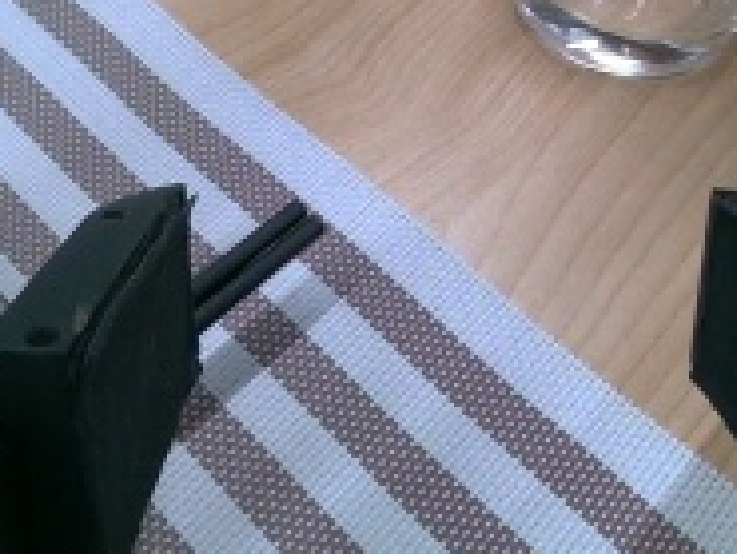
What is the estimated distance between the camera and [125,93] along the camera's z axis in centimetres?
21.3

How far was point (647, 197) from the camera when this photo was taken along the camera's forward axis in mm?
205

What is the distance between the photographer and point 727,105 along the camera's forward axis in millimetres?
217

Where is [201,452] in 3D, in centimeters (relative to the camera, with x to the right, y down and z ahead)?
(-3.4, 3.5, 17.8)

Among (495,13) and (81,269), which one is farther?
(495,13)

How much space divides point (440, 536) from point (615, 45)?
12.7 cm

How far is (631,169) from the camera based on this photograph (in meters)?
0.208

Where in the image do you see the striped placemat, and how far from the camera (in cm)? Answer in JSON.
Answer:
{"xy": [364, 420], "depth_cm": 18.1}

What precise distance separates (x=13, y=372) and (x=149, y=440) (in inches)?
0.79

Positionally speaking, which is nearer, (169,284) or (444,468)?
(169,284)

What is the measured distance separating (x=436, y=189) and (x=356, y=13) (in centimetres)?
5.7

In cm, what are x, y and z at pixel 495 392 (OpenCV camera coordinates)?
(2.7, 2.4, 18.4)

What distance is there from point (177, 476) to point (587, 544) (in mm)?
81

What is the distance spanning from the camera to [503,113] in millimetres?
214

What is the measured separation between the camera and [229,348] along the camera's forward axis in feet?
0.612

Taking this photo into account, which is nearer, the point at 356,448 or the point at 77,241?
the point at 77,241

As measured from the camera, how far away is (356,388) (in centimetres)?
18.4

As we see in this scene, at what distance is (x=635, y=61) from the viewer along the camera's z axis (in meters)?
0.219
